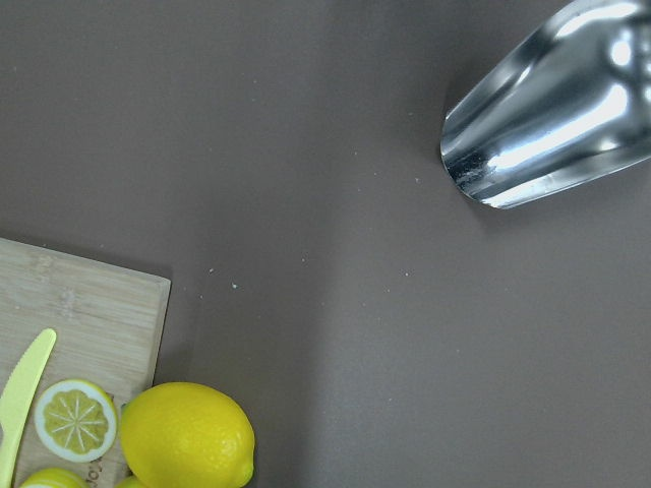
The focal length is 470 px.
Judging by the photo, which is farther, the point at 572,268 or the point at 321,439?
the point at 321,439

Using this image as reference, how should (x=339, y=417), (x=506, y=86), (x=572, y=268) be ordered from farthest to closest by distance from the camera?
(x=339, y=417)
(x=572, y=268)
(x=506, y=86)

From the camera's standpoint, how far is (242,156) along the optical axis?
1.053 feet

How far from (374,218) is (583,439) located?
0.202 m

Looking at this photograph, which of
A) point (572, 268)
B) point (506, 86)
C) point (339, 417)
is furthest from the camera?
point (339, 417)

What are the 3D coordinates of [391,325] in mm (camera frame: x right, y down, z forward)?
(44, 57, 318)

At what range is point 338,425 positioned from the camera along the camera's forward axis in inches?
12.85

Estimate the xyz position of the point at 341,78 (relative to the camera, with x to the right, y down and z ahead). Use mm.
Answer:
(10, -108, 311)

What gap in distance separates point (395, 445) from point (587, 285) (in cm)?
16.7

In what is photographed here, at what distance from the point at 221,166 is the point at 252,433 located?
0.590 feet

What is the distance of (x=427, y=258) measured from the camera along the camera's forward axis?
12.32 inches

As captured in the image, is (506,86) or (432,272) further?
(432,272)

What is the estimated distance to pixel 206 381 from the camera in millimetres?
334

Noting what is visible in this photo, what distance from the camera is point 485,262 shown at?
1.016 ft

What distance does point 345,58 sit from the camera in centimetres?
31.0

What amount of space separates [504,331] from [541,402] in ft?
0.174

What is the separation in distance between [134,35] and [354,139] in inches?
6.62

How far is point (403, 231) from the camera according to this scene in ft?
1.028

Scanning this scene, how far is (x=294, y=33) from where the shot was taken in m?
0.312

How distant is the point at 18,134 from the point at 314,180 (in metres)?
0.216

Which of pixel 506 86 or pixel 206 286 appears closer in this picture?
pixel 506 86

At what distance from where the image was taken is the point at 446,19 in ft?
0.991

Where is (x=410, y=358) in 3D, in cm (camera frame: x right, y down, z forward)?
(5.7, 7.9, 31.9)
